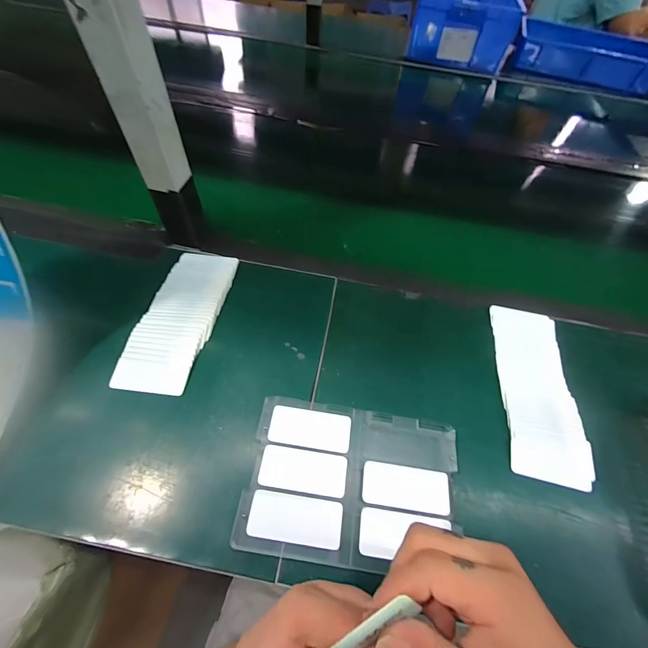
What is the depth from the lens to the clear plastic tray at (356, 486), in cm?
29.4
